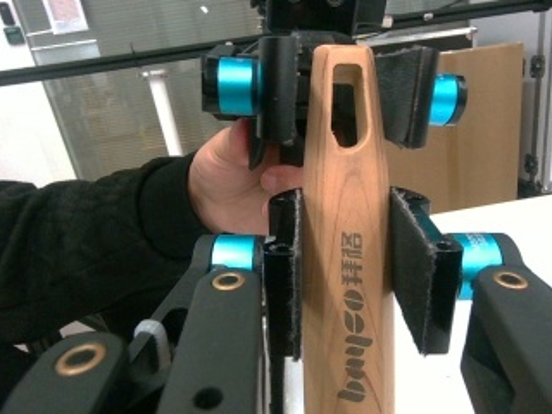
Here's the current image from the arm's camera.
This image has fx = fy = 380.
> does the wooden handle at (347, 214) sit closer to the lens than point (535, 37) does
Yes.
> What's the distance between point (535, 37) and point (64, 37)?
103.1 in.
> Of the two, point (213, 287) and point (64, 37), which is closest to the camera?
Point (213, 287).
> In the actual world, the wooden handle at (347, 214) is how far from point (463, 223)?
21.5 in.
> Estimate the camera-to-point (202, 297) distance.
2.5 in.
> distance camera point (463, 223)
22.1 in.
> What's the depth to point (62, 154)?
90.3 in.
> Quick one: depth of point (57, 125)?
90.3 in.
